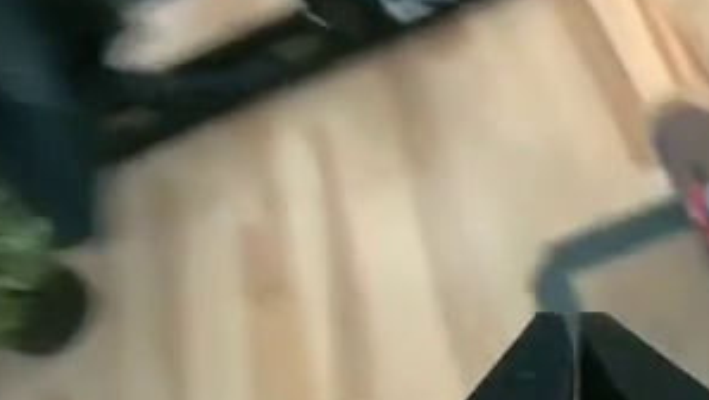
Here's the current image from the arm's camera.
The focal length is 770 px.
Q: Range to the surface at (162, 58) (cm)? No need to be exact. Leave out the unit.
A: 74
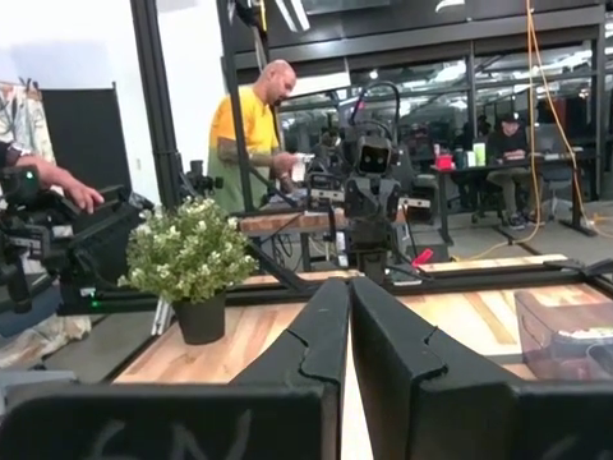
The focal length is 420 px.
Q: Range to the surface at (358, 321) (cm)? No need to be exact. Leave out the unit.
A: 9
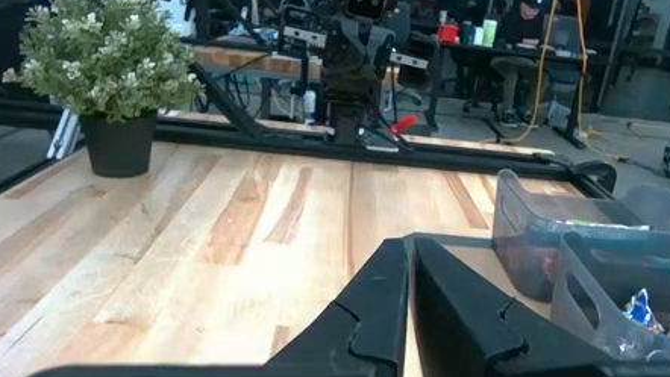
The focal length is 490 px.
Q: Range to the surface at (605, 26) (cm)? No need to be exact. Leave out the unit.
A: 436
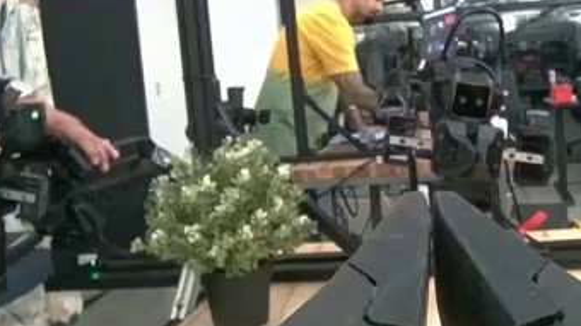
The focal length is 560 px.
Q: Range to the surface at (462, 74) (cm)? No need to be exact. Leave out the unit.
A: 62
